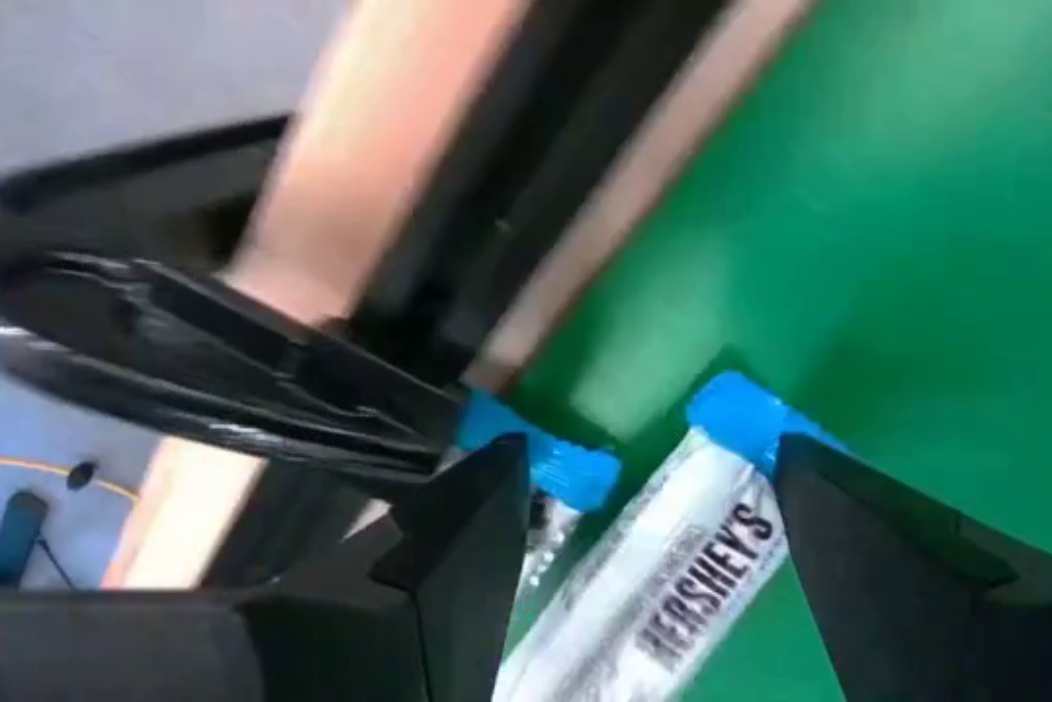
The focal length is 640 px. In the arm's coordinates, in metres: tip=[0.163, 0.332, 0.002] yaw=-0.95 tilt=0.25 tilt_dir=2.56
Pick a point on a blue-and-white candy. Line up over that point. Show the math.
Blue-and-white candy: at (699, 566)
Where the gripper would land: (662, 466)
Gap right in the image ≈ 0.008 m
Gap up in the image ≈ -0.015 m
Image right, in the arm's axes = (cos(yaw), sin(yaw)) = (cos(-0.95), sin(-0.95)) = (0.582, -0.813)
Image up, in the arm's axes = (-sin(yaw), cos(yaw)) = (0.813, 0.582)
Move = gap right × image right + gap up × image up = 0.008 × (0.582, -0.813) + (-0.015) × (0.813, 0.582) = (-0.008, -0.015) m
Target = tip + move = (0.163, 0.332) + (-0.008, -0.015) = (0.155, 0.317) m
Distance to move = √((-0.008)² + (-0.015)²) = 0.017 m
Already lined up (within 0.02 m)? 0.017 < 0.02, so yes
